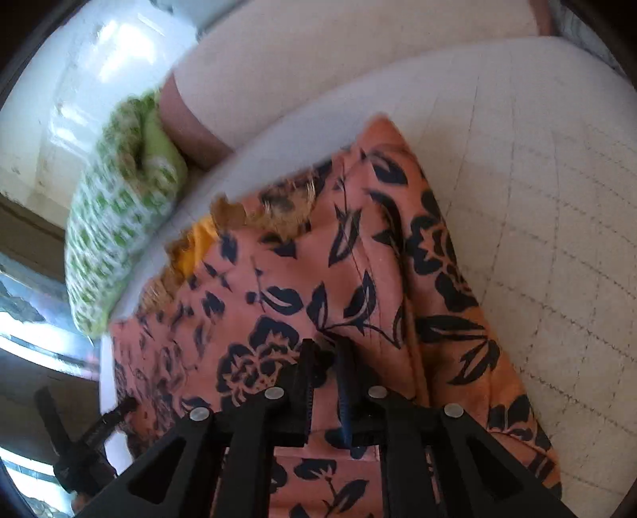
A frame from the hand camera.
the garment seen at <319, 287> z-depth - 0.12m
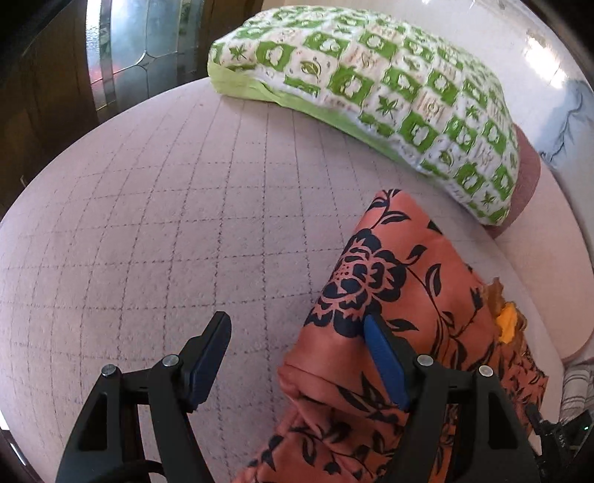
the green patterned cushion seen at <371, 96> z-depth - 0.19m
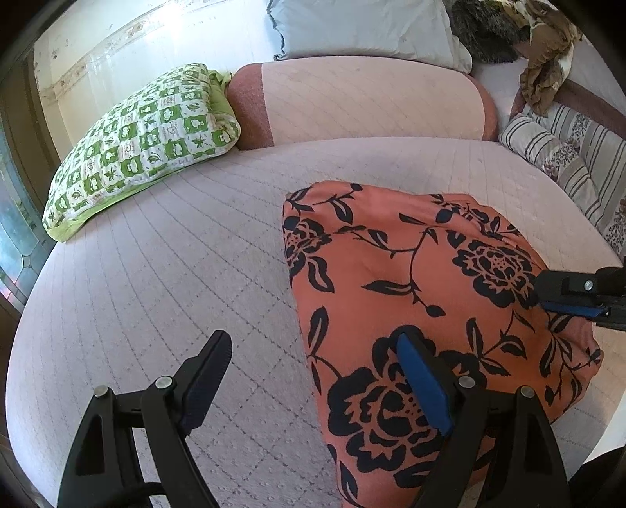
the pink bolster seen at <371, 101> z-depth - 0.47m
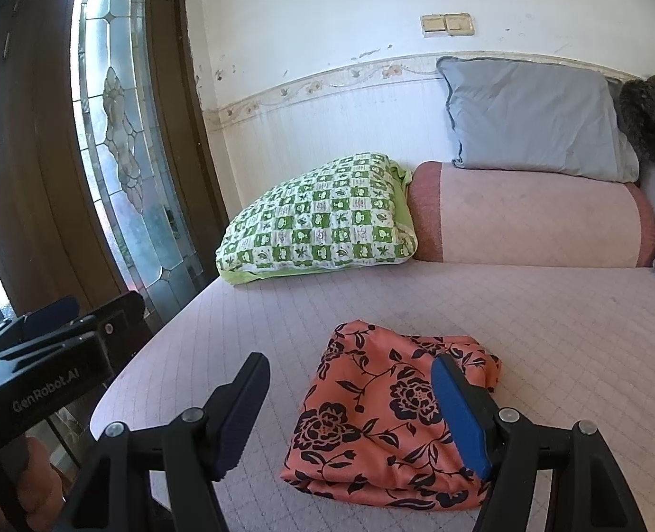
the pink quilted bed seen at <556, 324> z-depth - 0.42m
